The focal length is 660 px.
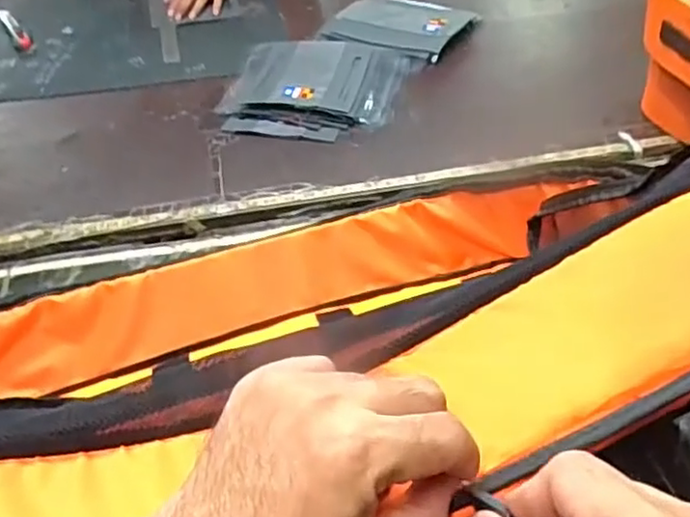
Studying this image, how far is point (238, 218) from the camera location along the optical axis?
2.792ft

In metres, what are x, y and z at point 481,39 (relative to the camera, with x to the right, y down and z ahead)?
(0.247, -0.398, 1.207)

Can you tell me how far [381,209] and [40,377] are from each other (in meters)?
0.395

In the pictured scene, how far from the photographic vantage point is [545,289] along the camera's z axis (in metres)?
0.407

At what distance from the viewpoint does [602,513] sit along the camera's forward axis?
225 mm

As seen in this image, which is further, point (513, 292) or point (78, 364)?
point (78, 364)

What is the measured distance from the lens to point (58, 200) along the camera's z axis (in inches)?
36.15

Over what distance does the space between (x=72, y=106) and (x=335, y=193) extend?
0.498m

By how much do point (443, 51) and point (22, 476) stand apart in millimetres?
982

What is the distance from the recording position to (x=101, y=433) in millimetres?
363

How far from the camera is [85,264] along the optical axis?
0.810 metres

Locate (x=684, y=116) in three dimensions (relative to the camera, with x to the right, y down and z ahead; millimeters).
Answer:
(450, -189, 885)

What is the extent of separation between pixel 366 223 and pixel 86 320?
0.312m

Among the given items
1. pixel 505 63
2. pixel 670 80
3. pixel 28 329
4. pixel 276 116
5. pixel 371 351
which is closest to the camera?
pixel 371 351

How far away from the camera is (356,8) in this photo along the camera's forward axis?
127.7 centimetres

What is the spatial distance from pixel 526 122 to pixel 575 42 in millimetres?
294

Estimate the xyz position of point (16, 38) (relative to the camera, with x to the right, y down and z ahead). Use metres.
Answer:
(-0.602, -0.405, 1.215)

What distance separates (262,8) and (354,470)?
1242mm

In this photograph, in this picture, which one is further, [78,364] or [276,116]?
[276,116]

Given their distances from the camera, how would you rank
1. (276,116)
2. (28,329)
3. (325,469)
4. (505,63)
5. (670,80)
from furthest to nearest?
(505,63), (276,116), (670,80), (28,329), (325,469)

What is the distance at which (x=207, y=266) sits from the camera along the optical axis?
689 millimetres

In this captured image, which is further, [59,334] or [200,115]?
[200,115]

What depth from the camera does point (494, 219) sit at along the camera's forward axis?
74.4cm
